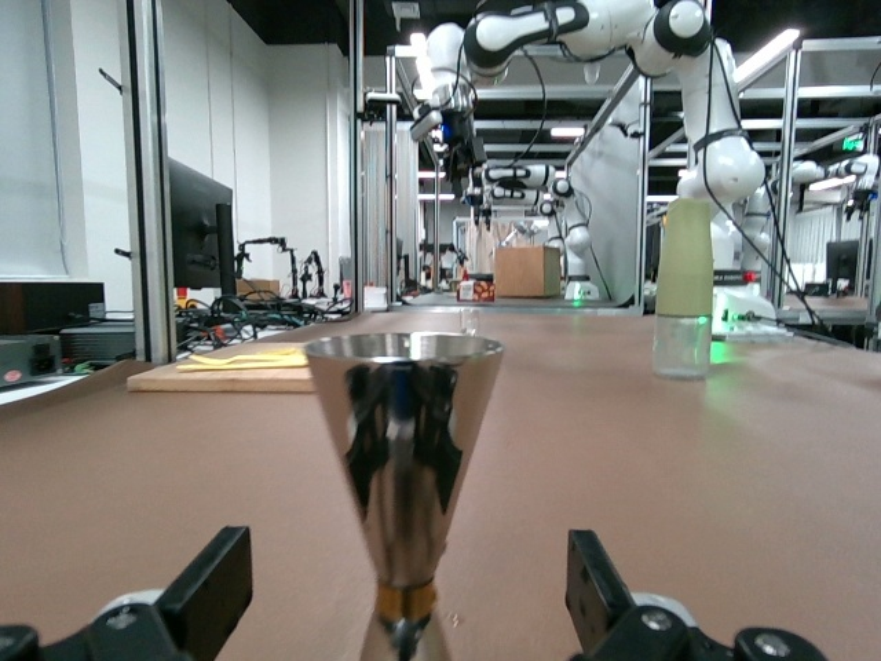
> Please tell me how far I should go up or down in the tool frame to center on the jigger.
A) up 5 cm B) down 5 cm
A
